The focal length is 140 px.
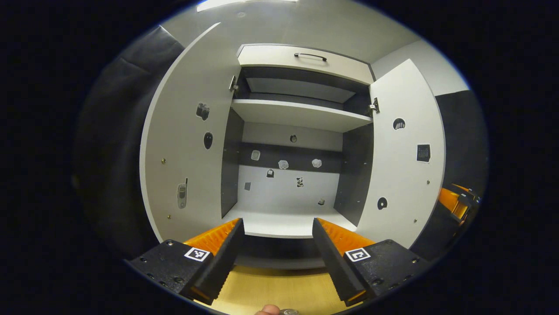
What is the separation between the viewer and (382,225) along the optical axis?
0.837 ft

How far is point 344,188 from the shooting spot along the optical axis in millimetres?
573

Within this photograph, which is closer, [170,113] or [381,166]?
[170,113]

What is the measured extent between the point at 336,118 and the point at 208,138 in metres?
0.42

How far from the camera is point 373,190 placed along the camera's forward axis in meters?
0.35

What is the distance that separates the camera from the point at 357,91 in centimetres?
45.6

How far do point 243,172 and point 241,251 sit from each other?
0.41 m

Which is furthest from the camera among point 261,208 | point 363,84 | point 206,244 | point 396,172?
point 261,208

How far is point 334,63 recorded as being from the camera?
0.38 meters

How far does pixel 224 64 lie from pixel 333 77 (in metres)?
0.38

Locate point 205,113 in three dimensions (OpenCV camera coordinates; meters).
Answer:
(-0.152, -0.108, 0.247)

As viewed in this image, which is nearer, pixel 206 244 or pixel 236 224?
pixel 206 244

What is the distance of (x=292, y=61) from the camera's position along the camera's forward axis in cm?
37.0

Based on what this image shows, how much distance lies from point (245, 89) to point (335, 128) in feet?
1.46

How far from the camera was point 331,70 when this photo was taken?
0.37 metres

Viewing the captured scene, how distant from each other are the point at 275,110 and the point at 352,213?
519 mm

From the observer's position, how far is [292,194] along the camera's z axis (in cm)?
65.1

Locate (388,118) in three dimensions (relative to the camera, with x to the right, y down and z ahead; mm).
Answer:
(324, -139, 303)

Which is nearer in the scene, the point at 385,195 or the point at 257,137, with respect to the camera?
the point at 385,195

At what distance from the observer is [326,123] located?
53.4 centimetres

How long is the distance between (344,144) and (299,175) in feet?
0.93

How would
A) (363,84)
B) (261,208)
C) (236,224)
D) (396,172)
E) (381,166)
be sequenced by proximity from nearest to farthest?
1. (236,224)
2. (396,172)
3. (381,166)
4. (363,84)
5. (261,208)

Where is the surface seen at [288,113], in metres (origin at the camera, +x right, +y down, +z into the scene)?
(0.033, -0.184, 0.461)
